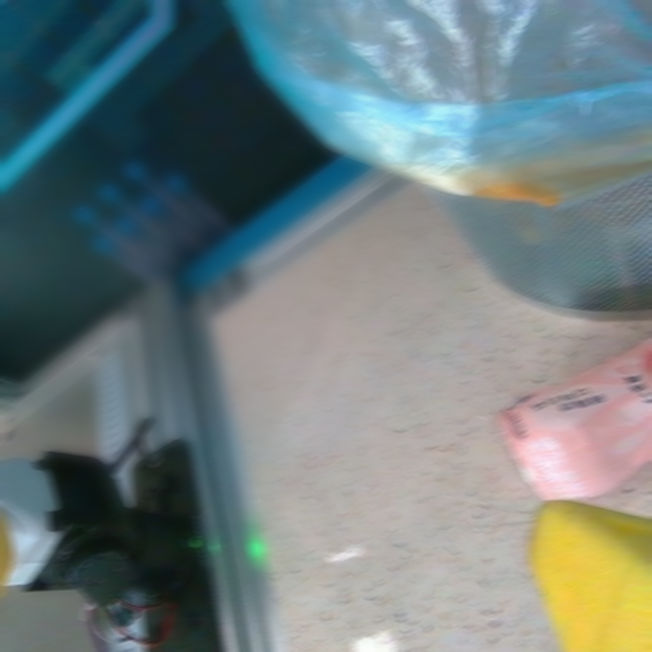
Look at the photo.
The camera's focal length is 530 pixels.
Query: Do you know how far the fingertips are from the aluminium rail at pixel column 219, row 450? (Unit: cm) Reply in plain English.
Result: About 39.5 centimetres from the aluminium rail at pixel column 219, row 450.
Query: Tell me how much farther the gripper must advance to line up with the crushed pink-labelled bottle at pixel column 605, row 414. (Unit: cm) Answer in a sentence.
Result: I'd say 14.8 centimetres.
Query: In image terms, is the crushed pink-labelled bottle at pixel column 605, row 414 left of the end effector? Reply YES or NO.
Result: NO
